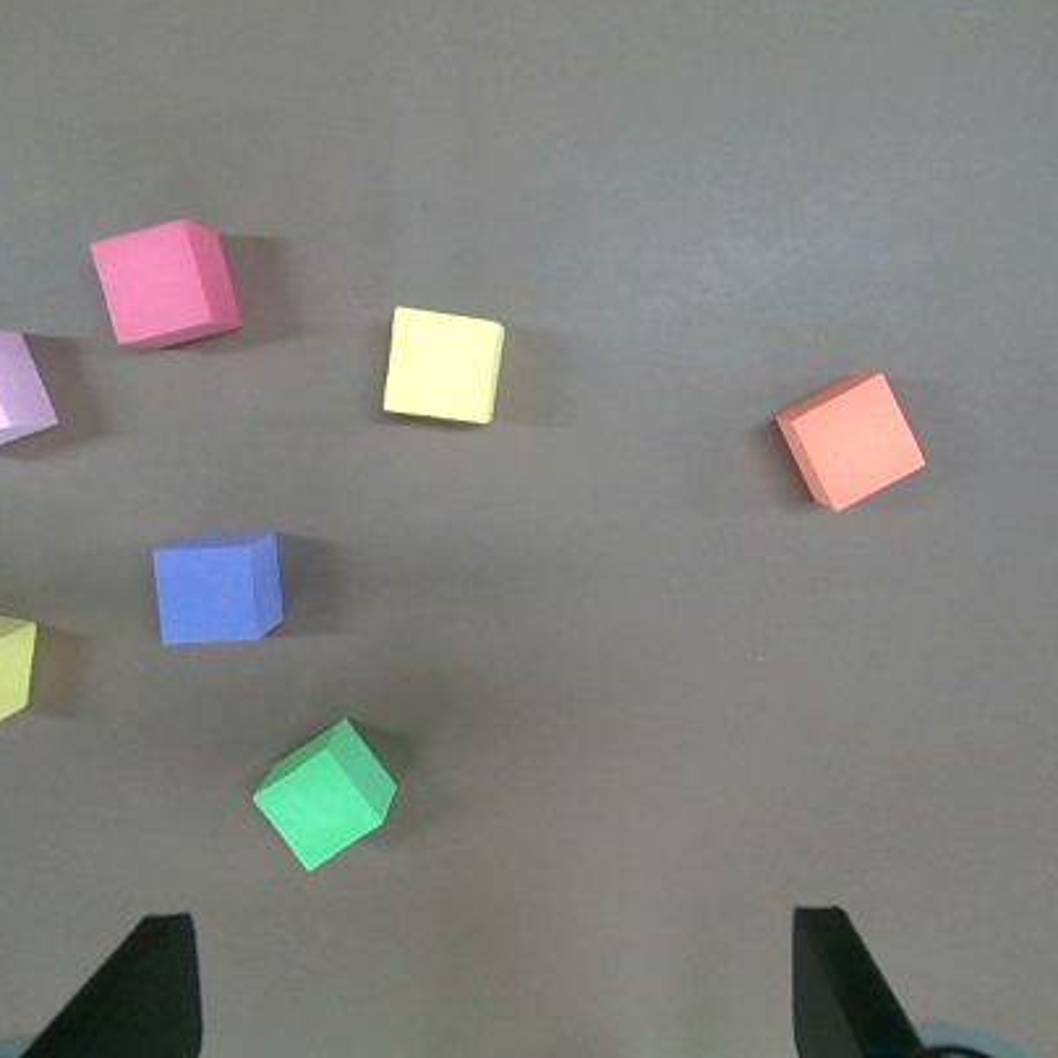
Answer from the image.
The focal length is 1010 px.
Question: To grasp the pink block at (165, 275), what opening width is needed?
Answer: 7.2 cm

Question: What's the distance from my viewpoint to the pink block at (165, 275)?
Answer: 58.5 cm

